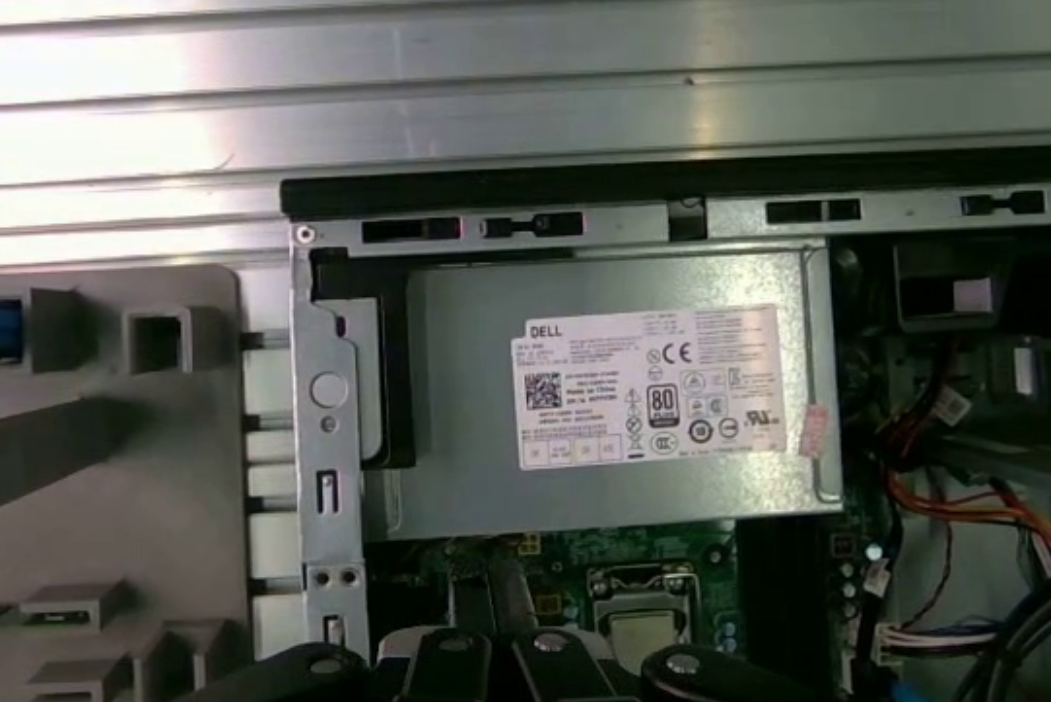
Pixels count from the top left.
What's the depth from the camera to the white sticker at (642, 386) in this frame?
8.6 inches.
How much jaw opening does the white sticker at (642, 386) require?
Something like 1.7 inches.
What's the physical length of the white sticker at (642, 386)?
Somewhere around 3.0 inches.
